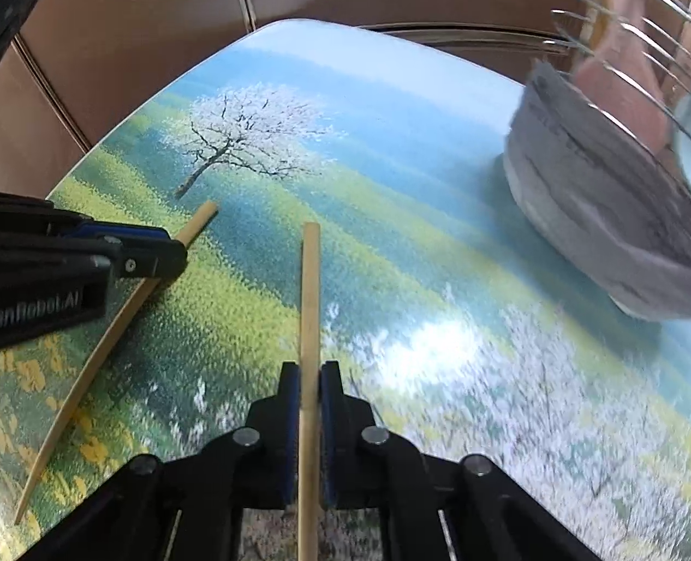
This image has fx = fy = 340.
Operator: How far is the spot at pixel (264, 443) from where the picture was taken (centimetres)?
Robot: Its depth is about 7.6 cm.
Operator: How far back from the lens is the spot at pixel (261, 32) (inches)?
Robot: Roughly 10.7 in from the viewpoint.
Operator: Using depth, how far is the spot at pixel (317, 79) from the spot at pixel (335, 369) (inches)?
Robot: roughly 8.4 in
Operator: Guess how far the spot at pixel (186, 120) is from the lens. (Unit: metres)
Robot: Looks like 0.208 m.
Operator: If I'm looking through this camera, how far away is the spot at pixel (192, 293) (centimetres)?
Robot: About 14.8 cm.
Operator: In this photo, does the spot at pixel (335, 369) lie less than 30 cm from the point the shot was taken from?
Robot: Yes
